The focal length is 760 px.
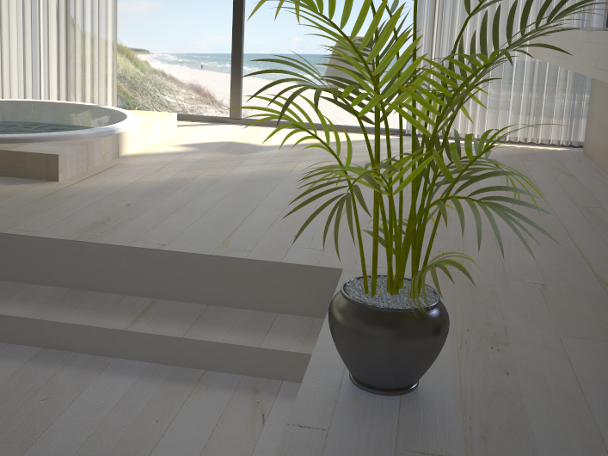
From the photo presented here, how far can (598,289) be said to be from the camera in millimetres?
2386

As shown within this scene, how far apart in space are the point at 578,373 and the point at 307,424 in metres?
0.69

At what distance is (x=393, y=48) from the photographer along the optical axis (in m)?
1.41

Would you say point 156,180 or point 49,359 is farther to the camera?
point 156,180

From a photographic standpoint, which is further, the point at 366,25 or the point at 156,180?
the point at 366,25

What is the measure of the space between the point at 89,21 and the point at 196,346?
377 cm

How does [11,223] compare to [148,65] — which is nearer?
[11,223]

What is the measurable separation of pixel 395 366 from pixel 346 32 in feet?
46.6

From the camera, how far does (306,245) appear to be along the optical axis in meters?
2.66

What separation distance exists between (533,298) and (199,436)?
1.04m

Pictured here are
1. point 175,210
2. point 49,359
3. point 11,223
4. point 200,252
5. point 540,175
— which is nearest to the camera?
point 49,359

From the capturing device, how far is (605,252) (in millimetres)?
2776

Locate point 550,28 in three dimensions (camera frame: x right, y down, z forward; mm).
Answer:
(1290, -1041, 3956)

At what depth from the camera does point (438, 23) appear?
4978 mm

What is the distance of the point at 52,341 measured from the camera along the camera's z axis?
93.1 inches

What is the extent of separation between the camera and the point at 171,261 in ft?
8.29

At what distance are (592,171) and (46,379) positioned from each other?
3.24m

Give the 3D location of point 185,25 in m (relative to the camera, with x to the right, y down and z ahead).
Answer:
(-2.37, -4.04, 14.86)

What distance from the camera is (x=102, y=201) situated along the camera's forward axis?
10.2 feet

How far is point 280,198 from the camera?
3.31 m

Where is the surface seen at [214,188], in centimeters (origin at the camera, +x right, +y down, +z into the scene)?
(-40, -18, 342)

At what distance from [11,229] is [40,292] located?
10.9 inches

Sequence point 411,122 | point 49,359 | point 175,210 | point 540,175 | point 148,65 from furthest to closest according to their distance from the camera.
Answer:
point 148,65 → point 540,175 → point 175,210 → point 49,359 → point 411,122
